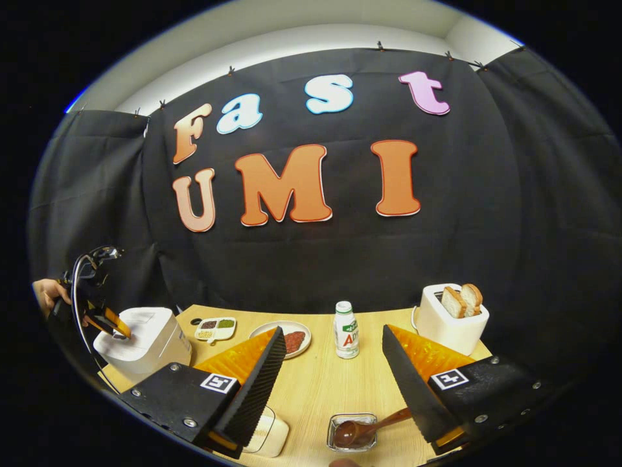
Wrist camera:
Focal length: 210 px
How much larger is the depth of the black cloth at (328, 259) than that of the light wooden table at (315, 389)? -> 415 millimetres.
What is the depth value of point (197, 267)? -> 991 millimetres.
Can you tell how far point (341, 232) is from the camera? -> 745 millimetres.
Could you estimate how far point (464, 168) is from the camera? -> 588 millimetres.
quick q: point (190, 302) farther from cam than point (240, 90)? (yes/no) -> Yes.
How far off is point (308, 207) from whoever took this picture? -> 750 millimetres.
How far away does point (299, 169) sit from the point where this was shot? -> 725 millimetres.
